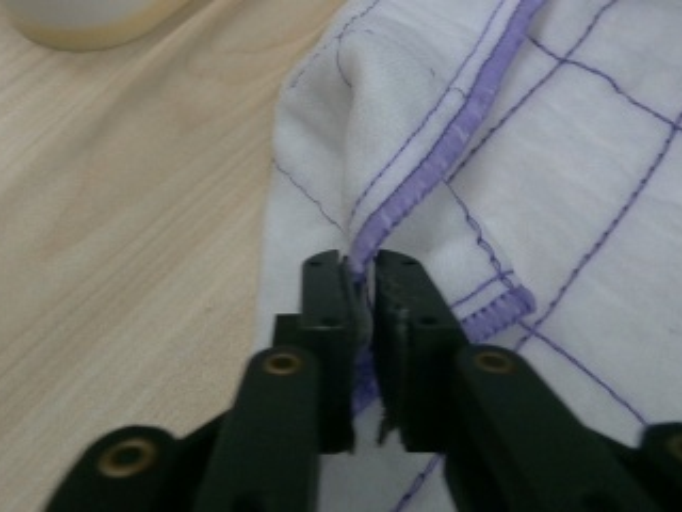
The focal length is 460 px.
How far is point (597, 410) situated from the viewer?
0.403 ft

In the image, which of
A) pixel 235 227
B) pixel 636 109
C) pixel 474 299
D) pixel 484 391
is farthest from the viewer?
pixel 636 109

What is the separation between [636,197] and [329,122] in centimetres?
9.9

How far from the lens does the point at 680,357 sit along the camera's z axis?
0.129 m

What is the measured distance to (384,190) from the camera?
0.114 metres

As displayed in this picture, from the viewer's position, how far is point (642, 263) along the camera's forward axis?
0.139 metres

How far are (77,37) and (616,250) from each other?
0.185 metres

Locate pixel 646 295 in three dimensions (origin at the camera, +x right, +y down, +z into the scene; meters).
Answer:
(0.088, 0.011, 0.136)

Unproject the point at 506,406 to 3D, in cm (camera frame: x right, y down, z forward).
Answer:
(2.1, 2.0, 6.1)

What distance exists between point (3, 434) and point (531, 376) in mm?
122

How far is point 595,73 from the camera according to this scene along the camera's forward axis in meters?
0.166

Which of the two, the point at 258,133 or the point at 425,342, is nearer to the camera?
the point at 425,342

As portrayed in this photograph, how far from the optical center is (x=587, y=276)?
5.37 inches

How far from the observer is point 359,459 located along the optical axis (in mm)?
106

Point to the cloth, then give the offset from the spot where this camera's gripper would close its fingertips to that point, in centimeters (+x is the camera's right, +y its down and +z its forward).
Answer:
[616,214], offset (8.0, -2.0, 3.1)

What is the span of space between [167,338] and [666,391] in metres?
0.134

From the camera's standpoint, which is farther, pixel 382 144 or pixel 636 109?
pixel 636 109

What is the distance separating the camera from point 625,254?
0.140 m
